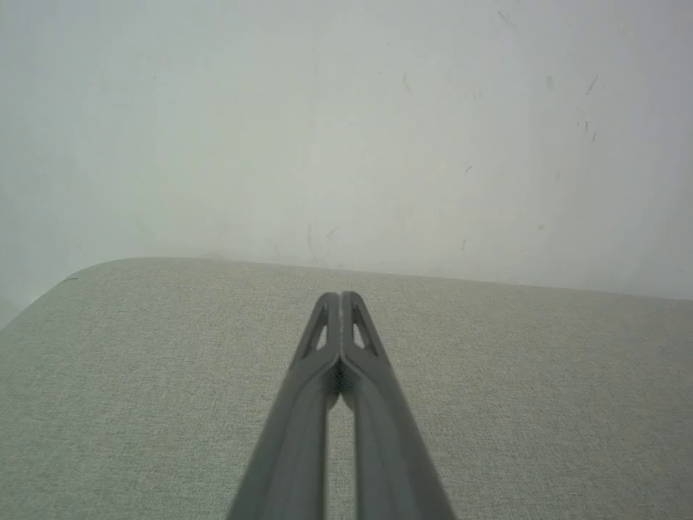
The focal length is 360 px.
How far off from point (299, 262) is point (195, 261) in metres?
0.198

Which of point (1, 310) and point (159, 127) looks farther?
point (1, 310)

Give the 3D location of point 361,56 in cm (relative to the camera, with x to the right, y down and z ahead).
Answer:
(1.9, -27.2, 47.3)

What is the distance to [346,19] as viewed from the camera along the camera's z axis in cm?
45.1

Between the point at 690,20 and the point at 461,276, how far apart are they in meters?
0.486

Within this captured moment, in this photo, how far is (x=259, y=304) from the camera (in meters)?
0.376

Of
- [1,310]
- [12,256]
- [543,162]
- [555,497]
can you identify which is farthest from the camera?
[1,310]

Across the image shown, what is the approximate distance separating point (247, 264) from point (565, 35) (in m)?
0.525

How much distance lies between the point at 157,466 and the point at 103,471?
0.102ft

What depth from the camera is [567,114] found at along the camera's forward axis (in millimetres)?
510

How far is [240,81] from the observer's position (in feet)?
1.600

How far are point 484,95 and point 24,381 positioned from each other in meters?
0.595

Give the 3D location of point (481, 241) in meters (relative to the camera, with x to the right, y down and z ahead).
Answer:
(0.232, -0.031, 0.618)

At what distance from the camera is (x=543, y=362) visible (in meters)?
0.327

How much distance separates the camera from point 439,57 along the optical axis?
0.473 metres

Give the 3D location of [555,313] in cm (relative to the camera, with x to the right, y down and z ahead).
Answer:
(24.3, 6.2, 41.5)

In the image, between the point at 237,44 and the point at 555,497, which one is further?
the point at 237,44

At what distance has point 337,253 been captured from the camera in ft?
2.057

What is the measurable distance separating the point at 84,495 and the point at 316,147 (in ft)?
1.511

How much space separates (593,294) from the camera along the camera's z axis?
1.566 feet

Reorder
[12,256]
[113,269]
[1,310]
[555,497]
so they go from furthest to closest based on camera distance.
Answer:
[1,310], [12,256], [113,269], [555,497]

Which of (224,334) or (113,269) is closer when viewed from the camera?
(224,334)

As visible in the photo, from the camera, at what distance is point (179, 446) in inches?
9.14
